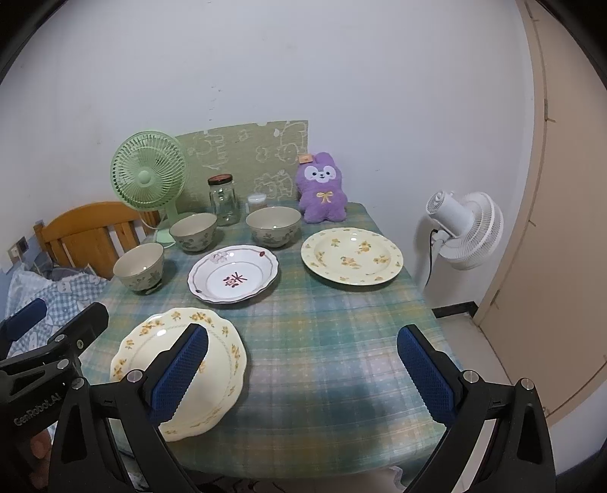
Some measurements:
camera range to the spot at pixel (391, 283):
43.3cm
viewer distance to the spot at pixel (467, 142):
65.6cm
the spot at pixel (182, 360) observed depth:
8.1cm
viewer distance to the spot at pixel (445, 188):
76.9cm
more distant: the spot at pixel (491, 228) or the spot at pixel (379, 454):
the spot at pixel (491, 228)
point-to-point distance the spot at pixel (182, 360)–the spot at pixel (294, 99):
73.1cm
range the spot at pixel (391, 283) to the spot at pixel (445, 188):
61.4cm
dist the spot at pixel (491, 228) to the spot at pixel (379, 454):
68.1cm
